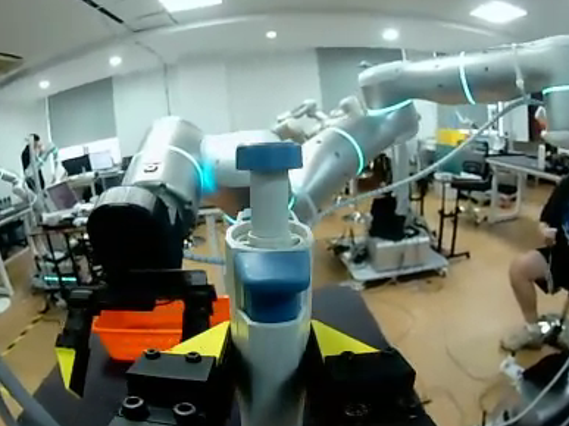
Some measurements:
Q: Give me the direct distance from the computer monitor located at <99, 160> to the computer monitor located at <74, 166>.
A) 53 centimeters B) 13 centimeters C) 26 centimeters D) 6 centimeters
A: A)
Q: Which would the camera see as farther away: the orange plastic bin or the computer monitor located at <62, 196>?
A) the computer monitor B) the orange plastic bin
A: A)
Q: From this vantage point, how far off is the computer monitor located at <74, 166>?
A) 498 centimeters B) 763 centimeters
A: A)
